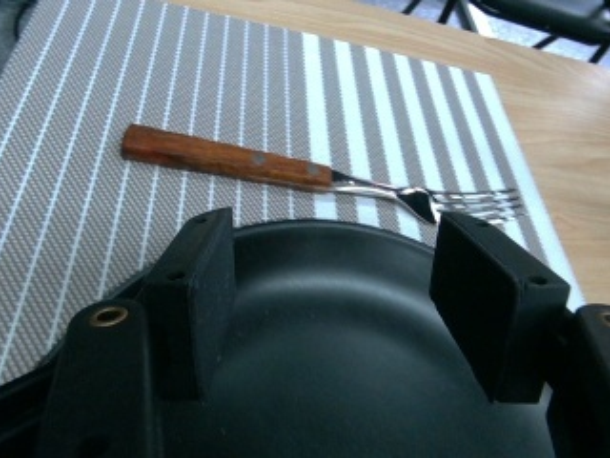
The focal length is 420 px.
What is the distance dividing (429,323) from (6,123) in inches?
8.16

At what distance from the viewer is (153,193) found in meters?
0.18

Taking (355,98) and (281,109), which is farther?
(355,98)

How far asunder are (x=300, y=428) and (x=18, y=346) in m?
0.10

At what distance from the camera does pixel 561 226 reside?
25.2 centimetres

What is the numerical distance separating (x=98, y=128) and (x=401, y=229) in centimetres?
15.7

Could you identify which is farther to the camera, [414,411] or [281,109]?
[281,109]

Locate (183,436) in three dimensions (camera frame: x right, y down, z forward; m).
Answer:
(-0.035, 0.060, 0.118)

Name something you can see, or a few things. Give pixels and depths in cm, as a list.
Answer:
- placemat (37, 191): 17.1 cm

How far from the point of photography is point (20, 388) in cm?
6.1

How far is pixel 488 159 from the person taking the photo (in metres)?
0.27

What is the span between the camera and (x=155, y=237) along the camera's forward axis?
17.4 centimetres

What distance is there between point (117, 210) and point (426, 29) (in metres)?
0.28

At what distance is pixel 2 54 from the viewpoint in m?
0.97

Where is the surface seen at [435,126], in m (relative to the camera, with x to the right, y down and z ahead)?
(0.084, -0.065, 0.267)

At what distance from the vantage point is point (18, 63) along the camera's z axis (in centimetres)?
20.2

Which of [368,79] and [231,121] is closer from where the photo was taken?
[231,121]

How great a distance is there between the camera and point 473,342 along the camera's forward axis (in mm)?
89
